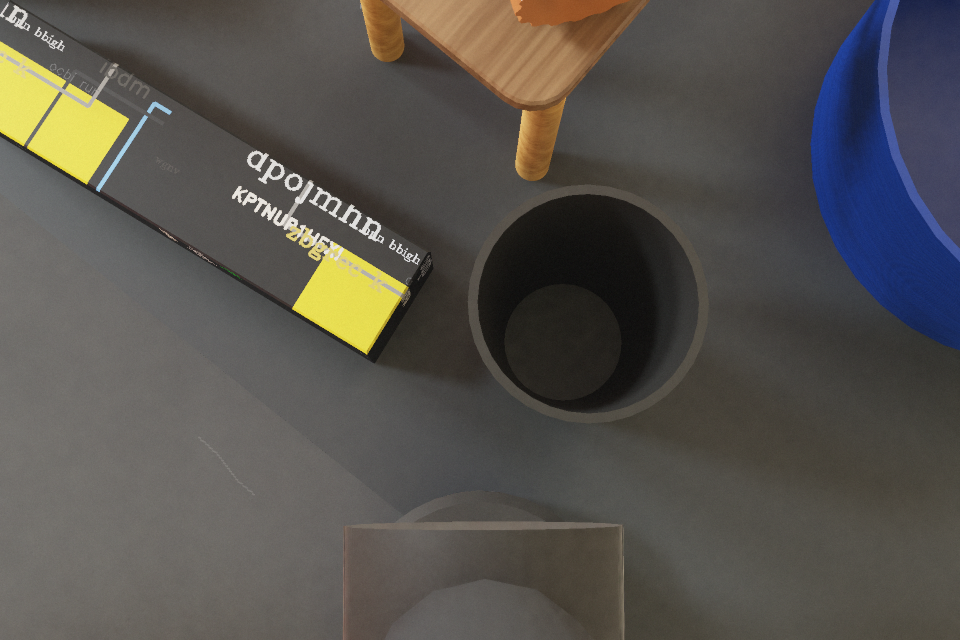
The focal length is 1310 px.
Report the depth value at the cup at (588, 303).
Roughly 20.1 inches.
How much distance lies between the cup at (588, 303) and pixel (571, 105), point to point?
It's about 3.2 inches.
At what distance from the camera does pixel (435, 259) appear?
Estimated at 20.3 inches.
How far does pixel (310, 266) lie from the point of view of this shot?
Somewhere near 18.7 inches.
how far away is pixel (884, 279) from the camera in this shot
Approximately 19.3 inches.
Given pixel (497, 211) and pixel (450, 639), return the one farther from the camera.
Pixel (497, 211) is deeper.
